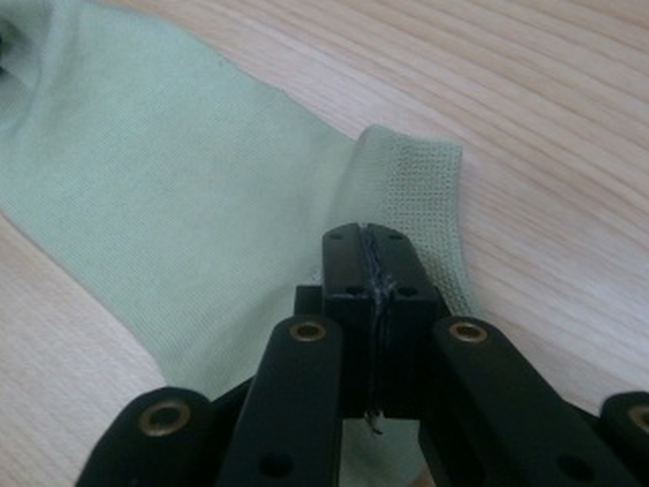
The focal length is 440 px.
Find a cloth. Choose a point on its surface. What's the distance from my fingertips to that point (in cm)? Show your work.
Where the fingertips would meet: pixel (352, 268), depth ≈ 11.2 cm
Cloth: pixel (171, 177), depth ≈ 12.7 cm
Ahead = object depth − fingertip depth = 12.7 − 11.2 = 1.5 cm
Right of the fingertips ≈ -5.1 cm
Down from the fingertips ≈ -2.5 cm
Straight-line distance = √(ahead² + right² + down²) = √(1.5² + (-5.1)² + (-2.5)²) = 5.9 cm
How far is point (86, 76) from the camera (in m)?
0.133
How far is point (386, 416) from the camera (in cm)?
7.9
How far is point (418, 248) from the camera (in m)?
0.095
